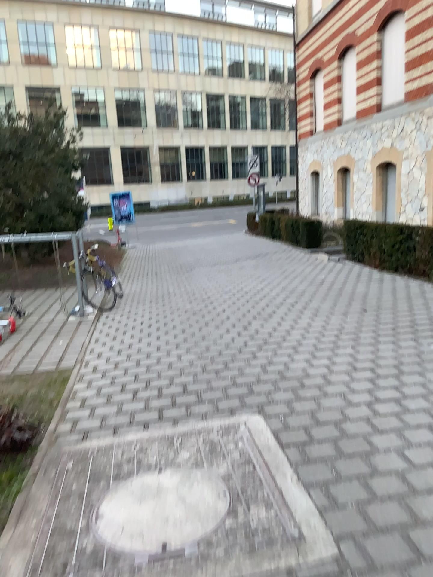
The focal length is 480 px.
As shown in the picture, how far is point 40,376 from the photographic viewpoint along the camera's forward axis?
13.8ft

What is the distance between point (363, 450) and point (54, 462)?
1.78 metres

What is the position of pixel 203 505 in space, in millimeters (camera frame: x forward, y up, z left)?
(2293, -1066, 60)

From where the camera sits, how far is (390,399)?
3264 mm

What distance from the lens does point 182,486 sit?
2.45 metres

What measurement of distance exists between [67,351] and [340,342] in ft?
8.87

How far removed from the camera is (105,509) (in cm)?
232

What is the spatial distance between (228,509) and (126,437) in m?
1.03

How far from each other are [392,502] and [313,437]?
697 mm

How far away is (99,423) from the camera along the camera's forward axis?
3293 mm

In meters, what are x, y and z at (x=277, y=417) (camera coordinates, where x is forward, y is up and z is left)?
(3.15, -0.89, -0.41)

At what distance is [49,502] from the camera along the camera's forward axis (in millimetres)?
2412

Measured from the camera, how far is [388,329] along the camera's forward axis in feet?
15.4

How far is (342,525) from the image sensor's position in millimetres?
2072

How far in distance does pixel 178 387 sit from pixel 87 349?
1546mm

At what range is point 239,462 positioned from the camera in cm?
263

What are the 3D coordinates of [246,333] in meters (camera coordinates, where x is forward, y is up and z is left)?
(4.98, -0.54, -0.32)
